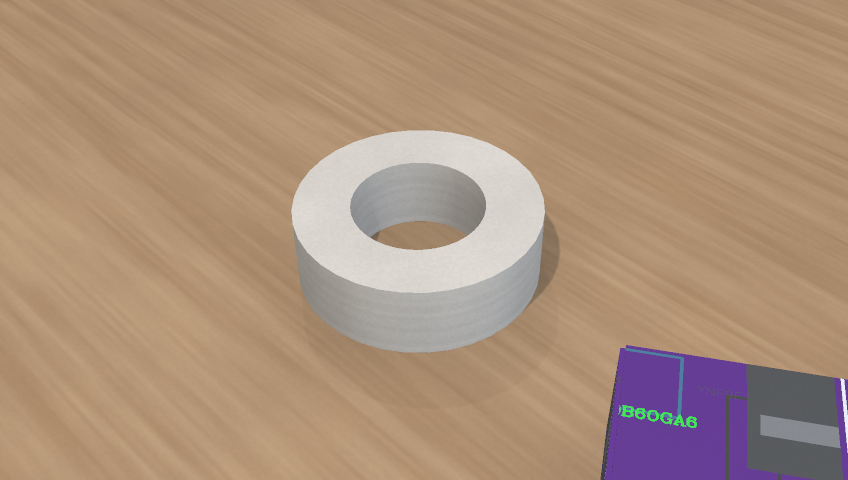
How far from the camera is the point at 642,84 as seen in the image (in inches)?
12.28

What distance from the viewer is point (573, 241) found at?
259 millimetres

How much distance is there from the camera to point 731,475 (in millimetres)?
175

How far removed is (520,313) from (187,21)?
0.561 ft

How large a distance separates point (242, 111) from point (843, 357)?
0.582ft

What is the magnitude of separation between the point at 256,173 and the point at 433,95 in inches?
2.42

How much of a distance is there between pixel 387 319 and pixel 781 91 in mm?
155

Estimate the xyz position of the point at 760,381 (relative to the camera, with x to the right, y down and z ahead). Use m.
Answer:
(0.063, 0.026, 0.190)

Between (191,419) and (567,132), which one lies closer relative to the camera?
(191,419)

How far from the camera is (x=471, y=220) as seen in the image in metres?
0.26

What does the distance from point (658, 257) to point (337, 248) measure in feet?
0.27

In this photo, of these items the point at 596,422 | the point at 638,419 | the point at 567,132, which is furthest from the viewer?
the point at 567,132

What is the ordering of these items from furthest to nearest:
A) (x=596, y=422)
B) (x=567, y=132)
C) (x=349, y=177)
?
(x=567, y=132)
(x=349, y=177)
(x=596, y=422)

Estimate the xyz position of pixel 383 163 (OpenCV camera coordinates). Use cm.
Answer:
(-1.0, -1.9, 25.3)

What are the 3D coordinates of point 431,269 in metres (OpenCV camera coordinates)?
(0.002, 0.006, 0.224)

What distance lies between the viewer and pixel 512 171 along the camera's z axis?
0.819ft

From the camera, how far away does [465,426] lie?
0.708ft

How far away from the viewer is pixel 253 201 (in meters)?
0.27

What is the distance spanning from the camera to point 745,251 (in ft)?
0.84

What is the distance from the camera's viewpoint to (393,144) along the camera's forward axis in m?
0.26

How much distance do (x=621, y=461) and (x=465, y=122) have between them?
0.467 ft

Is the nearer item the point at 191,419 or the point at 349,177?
the point at 191,419
